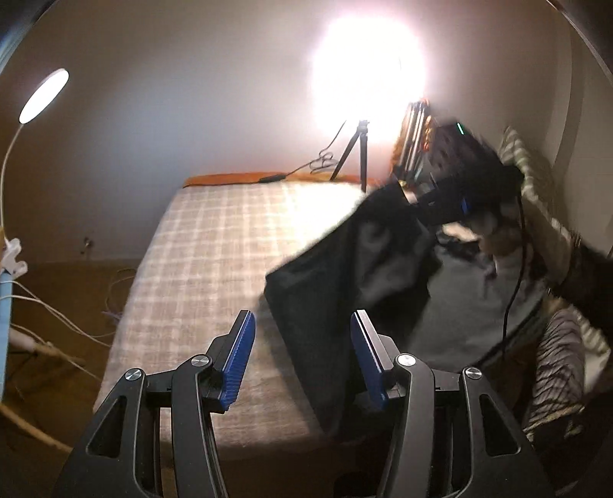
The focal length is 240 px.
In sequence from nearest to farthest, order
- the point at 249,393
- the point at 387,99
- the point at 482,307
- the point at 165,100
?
the point at 249,393 < the point at 482,307 < the point at 165,100 < the point at 387,99

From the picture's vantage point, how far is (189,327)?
26.3 cm

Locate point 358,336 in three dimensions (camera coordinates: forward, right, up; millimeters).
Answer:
(102, 26, -41)

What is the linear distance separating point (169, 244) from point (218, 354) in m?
0.366

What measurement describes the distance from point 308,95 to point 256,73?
148 mm

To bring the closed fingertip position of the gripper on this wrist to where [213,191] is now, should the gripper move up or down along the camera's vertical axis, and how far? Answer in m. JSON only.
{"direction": "up", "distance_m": 0.176}

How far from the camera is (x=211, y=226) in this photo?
0.428 meters

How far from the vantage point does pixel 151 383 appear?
0.203 ft

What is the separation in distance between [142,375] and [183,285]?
0.907 feet

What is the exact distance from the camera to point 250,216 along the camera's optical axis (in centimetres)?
46.4

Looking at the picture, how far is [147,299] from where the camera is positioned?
28.3 cm

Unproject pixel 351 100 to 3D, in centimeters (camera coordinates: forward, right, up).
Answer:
(54.6, 13.9, 40.8)

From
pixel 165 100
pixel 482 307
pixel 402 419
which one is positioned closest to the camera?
pixel 402 419

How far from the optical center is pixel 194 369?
0.069m

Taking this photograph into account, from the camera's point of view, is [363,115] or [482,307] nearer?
[482,307]

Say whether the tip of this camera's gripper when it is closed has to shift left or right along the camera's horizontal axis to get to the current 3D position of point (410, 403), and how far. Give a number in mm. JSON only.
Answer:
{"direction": "right", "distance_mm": 32}

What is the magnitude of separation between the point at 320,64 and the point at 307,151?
0.258 metres

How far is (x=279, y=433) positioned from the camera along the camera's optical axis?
18.3cm

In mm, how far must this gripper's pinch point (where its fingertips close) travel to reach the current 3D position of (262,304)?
188

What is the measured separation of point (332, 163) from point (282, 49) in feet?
1.175

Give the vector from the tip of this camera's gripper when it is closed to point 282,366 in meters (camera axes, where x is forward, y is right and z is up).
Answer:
(0.114, -0.021, -0.099)

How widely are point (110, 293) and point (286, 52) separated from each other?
38.12 inches

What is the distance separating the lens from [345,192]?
1.987 feet

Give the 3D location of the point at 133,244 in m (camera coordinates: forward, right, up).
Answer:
(0.707, -0.618, 0.017)

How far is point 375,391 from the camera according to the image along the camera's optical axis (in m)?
0.070

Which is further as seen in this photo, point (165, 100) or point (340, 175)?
point (340, 175)

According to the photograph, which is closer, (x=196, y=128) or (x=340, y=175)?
(x=196, y=128)
